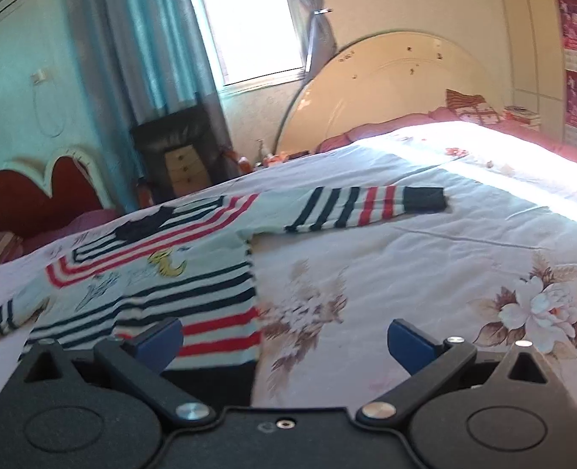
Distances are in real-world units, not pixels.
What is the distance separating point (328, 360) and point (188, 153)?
1.547 meters

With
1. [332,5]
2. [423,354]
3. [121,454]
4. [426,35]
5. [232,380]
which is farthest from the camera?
[426,35]

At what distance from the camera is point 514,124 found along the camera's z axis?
73.69 inches

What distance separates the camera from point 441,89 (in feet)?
6.512

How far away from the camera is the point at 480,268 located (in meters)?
0.355

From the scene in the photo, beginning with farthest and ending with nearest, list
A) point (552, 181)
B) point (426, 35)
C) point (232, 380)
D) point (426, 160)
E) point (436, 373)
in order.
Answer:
point (426, 35), point (426, 160), point (552, 181), point (232, 380), point (436, 373)

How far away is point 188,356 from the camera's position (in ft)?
1.092

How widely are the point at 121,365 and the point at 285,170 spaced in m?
0.733

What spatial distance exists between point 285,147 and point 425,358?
78.30 inches

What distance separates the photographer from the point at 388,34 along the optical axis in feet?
5.686

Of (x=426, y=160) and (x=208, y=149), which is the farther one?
(x=208, y=149)

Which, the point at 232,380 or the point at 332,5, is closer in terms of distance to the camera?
the point at 232,380

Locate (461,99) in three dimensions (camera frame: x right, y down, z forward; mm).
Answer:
(1321, -1044, 2004)

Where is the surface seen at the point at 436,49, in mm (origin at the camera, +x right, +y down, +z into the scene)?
(1066, -1359, 1835)

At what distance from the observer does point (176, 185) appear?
1618mm

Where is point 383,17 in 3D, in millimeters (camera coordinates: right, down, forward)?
(624, -1455, 1678)

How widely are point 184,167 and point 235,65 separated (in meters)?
0.719

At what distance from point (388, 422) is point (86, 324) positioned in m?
0.508

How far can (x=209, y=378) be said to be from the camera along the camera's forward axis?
303 mm

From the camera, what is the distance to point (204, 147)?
5.409 feet

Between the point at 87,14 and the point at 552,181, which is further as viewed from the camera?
the point at 87,14

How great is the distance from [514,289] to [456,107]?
220.0 cm

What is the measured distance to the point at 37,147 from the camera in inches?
60.36
